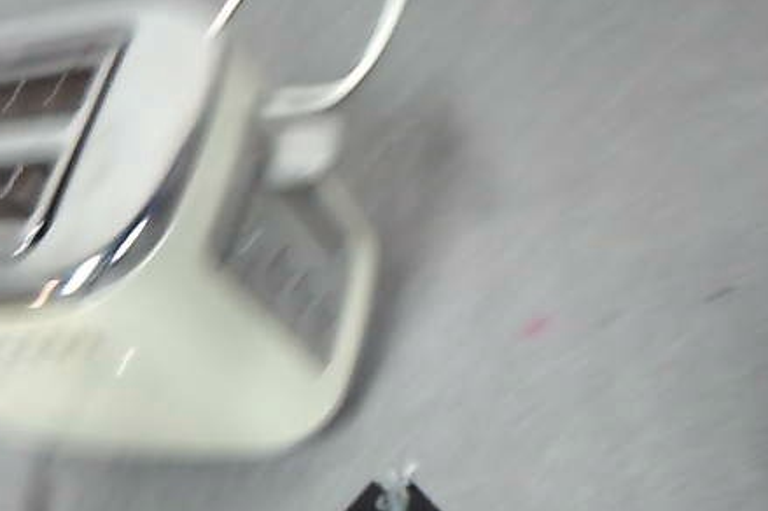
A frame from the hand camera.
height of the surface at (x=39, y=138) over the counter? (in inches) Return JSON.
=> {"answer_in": 7.0}
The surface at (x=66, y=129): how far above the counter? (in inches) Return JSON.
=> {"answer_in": 7.0}
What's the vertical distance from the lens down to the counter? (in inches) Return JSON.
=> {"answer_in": 13.8}
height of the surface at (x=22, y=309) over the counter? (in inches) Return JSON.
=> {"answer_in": 6.7}
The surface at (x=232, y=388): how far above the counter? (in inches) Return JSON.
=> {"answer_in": 3.4}
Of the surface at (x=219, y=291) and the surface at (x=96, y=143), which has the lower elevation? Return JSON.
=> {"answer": "surface at (x=219, y=291)"}
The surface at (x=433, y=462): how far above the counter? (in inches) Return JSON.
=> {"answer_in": 0.0}
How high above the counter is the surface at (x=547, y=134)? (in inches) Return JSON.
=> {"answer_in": 0.0}
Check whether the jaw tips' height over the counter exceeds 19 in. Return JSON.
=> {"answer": false}
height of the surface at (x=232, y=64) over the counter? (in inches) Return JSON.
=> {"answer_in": 6.4}
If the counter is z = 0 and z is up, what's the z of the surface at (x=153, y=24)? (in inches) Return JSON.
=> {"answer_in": 6.8}
